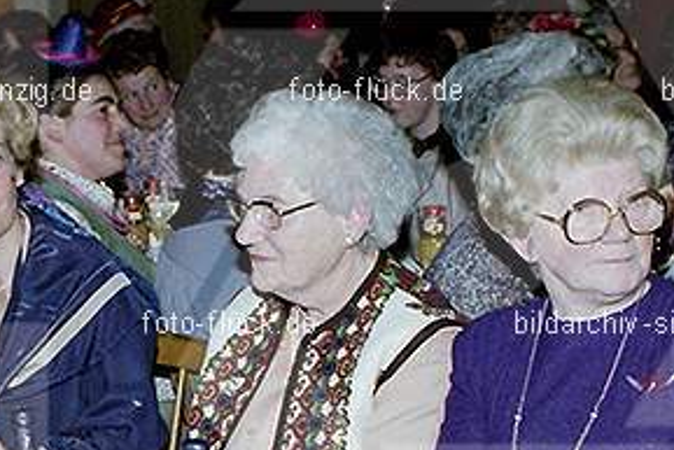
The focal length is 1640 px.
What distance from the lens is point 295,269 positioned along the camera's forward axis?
2.80 metres

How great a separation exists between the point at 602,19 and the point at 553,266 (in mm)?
4593

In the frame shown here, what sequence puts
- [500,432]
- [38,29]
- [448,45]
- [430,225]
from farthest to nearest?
[38,29] → [448,45] → [430,225] → [500,432]

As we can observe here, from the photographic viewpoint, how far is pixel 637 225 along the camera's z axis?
2.54m

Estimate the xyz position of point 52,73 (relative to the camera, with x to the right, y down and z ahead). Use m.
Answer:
(-0.96, -0.51, 5.75)

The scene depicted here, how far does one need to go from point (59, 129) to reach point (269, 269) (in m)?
2.18

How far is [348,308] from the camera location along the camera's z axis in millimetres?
2839

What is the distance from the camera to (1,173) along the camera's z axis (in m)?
3.24

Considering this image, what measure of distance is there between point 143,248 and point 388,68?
1.19m

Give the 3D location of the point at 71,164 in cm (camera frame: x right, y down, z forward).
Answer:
(-77, -17, 489)

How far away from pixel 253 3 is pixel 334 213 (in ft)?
22.0

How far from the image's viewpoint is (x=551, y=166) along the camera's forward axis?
8.42 feet

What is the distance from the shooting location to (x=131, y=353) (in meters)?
3.21

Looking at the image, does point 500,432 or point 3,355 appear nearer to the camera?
point 500,432

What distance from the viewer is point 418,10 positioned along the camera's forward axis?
872 centimetres

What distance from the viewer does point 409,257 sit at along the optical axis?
4.53 meters

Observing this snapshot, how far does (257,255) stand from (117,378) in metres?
0.51

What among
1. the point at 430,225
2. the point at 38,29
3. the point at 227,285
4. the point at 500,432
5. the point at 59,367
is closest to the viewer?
the point at 500,432

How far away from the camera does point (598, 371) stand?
8.37ft

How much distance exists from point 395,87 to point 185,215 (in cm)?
193

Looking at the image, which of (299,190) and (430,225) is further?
(430,225)

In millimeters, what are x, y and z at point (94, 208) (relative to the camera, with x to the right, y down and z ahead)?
(-640, -40, 4444)

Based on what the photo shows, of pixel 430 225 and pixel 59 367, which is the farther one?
pixel 430 225
